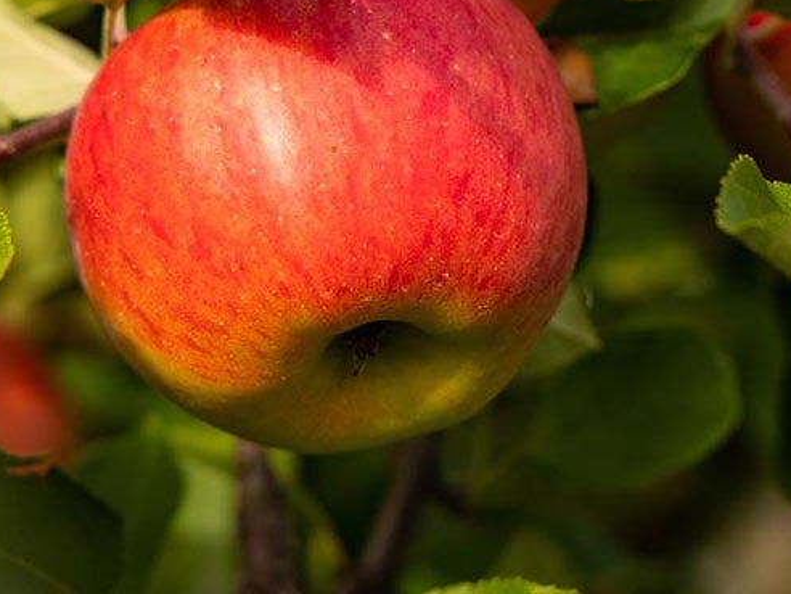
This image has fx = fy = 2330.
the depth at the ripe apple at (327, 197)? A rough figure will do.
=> The distance from the camera to the ripe apple at (327, 197) is 335 mm.
